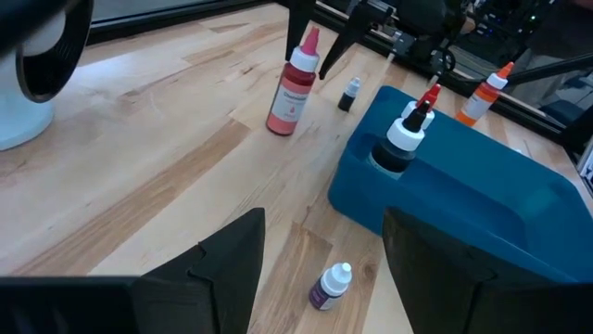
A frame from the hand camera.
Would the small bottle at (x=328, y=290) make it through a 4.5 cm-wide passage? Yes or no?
yes
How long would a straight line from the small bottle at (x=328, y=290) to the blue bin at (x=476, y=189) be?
30.2 cm
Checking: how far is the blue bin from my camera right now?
40.1 cm
